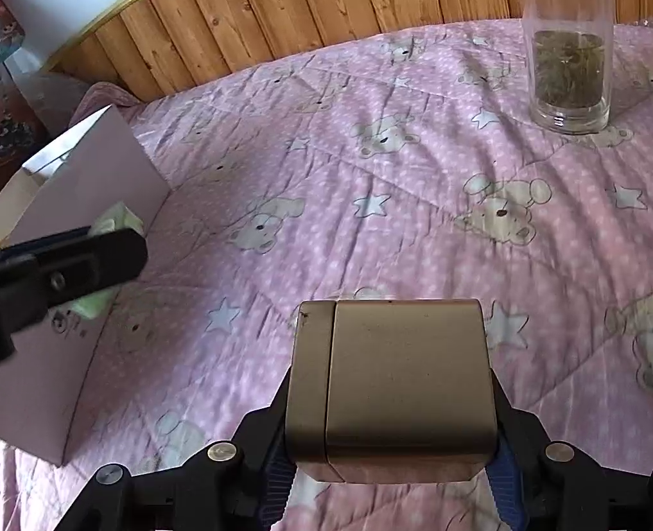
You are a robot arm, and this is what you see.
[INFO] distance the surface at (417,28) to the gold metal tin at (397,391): 0.502m
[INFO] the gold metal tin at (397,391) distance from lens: 0.089m
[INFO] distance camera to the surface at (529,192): 0.225m
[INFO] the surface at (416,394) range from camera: 0.088m
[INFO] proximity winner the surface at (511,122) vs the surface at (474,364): The surface at (474,364)
